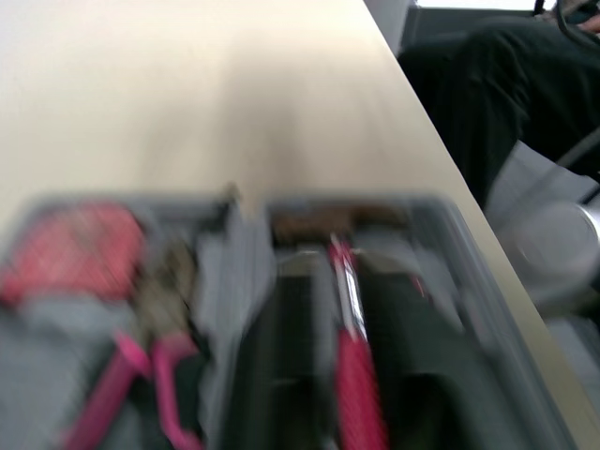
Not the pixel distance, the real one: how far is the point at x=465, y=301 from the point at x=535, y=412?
They're about 5.2 centimetres apart.
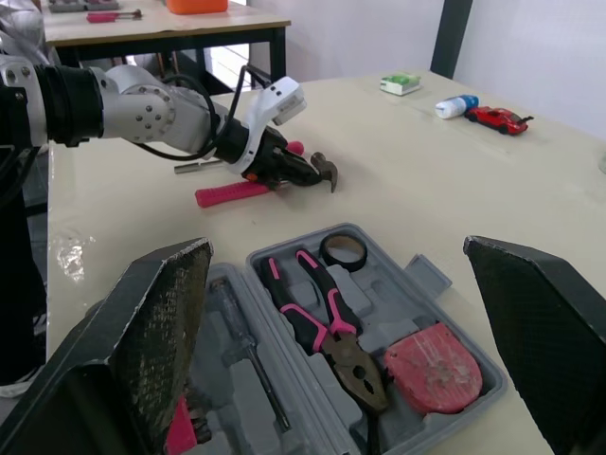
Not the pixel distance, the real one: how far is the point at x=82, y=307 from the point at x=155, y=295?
They're about 29.9 centimetres apart.
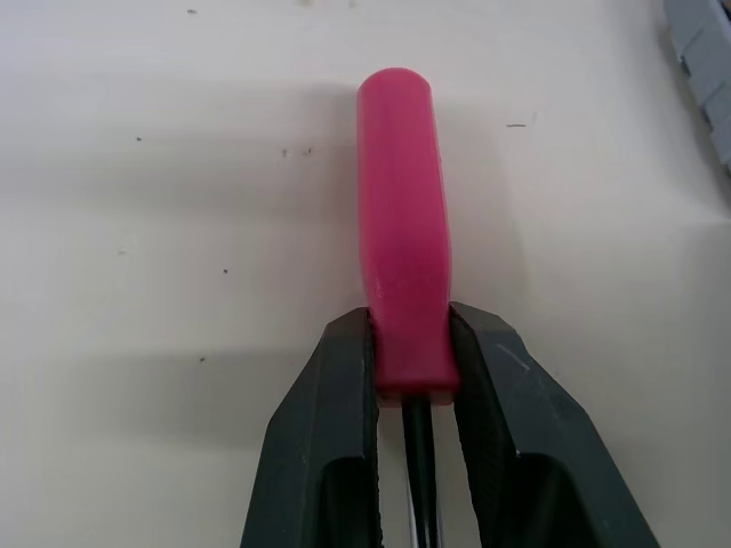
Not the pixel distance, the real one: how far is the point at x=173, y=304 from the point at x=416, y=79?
They're about 8.2 centimetres apart.
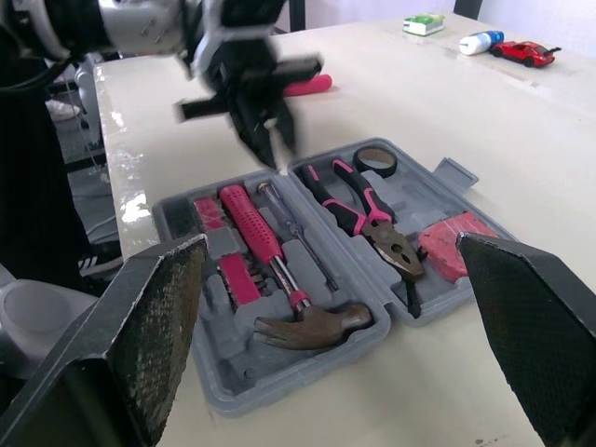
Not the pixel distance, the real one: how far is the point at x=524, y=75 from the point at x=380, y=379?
They're about 58.7 centimetres apart.
